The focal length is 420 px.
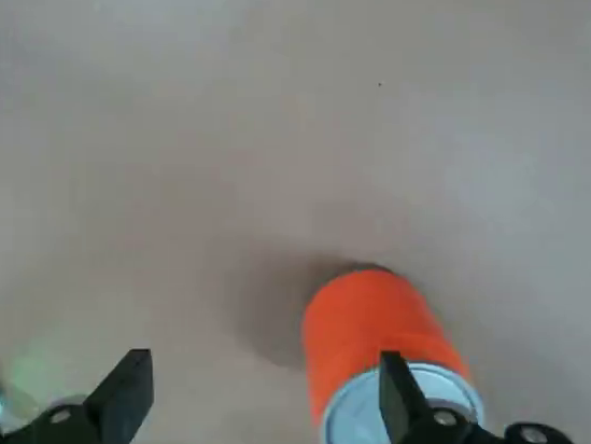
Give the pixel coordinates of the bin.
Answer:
(378, 338)

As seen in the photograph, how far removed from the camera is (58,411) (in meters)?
0.098

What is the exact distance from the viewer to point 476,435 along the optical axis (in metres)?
0.096

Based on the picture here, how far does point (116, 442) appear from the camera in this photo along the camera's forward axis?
11.0cm

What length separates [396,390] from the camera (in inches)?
4.55

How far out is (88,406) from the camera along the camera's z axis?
0.104m

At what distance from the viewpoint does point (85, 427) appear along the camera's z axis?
0.091 metres

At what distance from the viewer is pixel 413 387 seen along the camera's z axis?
0.115 m
